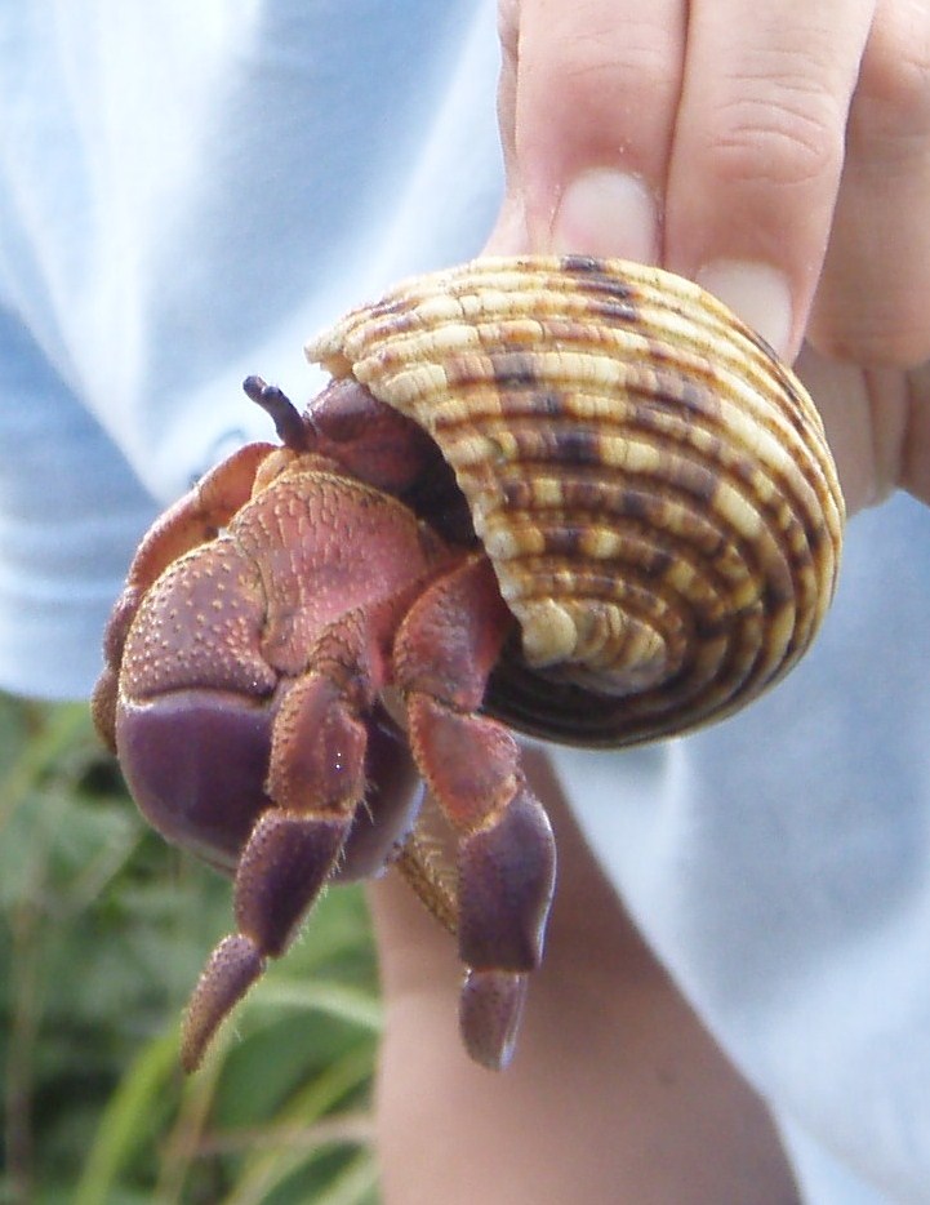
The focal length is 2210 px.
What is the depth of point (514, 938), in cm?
23.4
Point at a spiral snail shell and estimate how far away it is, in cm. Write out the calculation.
Location: (617, 481)
Endpoints: (458, 268), (764, 687)
Apparent span = √((764 - 458)² + (687 - 268)²) = 519 px
Real span ≈ 5.6 cm
Depth = focal length · real span / apparent span = 2210 · 5.6 / 519 = 23.8 cm
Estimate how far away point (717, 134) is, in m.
0.25
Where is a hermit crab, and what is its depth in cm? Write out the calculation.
Location: (467, 599)
Endpoints: (183, 1044), (744, 328)
Apparent span = √((744 - 183)² + (1044 - 328)²) = 910 px
Real span ≈ 9.9 cm
Depth = focal length · real span / apparent span = 2210 · 9.9 / 910 = 24.0 cm
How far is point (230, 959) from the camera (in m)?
0.24
